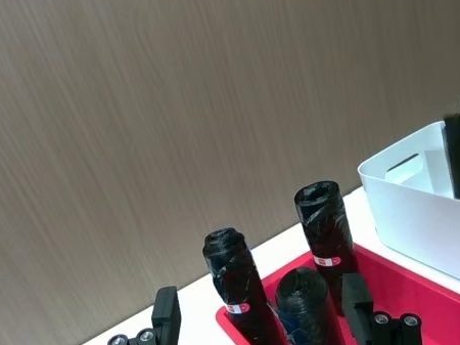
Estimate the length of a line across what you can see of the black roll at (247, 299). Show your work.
True span: about 3.8 cm
Edges: (227, 308), (264, 293)
Apparent span = sqrt((264 - 227)^2 + (308 - 293)^2) = 40 px
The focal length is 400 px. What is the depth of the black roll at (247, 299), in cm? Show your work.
Depth = focal length * true span / apparent span = 400 * 3.8 / 40 = 38.0 cm
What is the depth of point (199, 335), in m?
0.505
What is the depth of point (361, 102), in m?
0.700
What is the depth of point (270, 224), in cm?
66.0
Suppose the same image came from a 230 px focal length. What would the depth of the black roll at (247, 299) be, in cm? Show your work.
Depth = focal length * true span / apparent span = 230 * 3.8 / 40 = 21.9 cm
